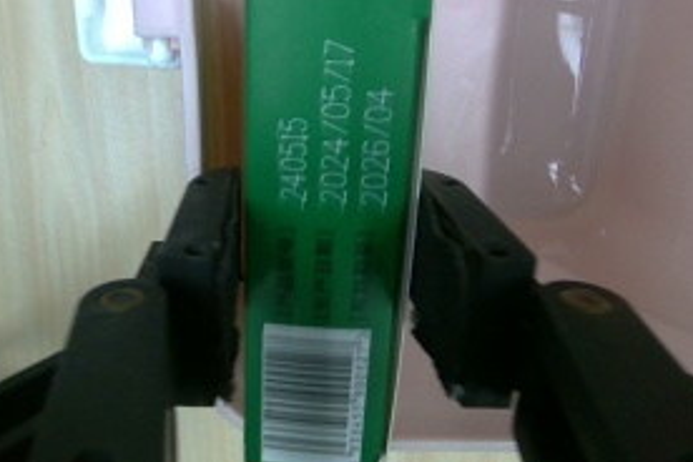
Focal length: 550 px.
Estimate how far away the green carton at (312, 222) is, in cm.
8.9
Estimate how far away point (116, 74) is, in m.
0.23
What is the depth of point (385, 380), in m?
0.09
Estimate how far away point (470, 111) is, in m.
0.23
